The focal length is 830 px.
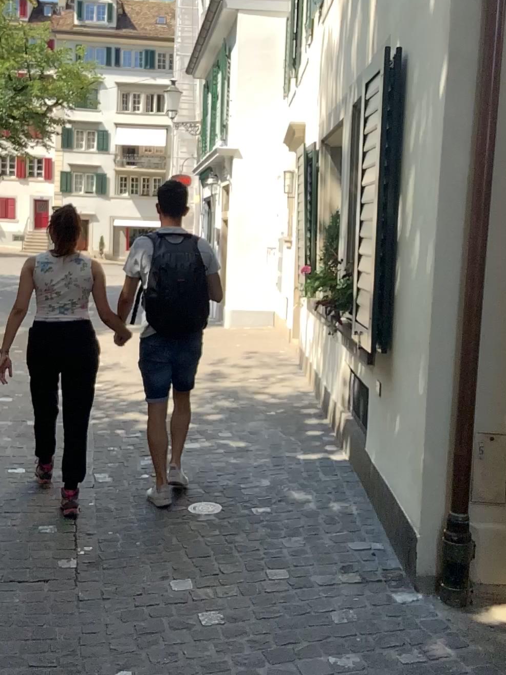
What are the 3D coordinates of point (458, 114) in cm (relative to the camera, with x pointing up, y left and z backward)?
(89, -83, -327)

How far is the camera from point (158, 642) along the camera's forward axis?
3.09m

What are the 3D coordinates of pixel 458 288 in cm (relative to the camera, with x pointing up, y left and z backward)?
(20, -84, -335)

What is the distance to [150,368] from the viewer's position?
4577mm

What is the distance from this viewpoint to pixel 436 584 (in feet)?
11.5

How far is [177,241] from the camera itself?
4.41 m

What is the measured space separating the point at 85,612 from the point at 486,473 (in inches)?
67.6

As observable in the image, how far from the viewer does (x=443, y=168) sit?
3.36 metres

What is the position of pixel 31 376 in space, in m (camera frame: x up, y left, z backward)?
(-0.22, 1.23, -4.62)

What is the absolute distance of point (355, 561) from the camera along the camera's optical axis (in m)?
3.82

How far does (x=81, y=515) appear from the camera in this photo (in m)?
4.43

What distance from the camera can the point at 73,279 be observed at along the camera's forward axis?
4.49m

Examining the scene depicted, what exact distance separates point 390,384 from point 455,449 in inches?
30.5

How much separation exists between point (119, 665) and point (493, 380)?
1811 millimetres

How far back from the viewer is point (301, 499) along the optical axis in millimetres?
4668
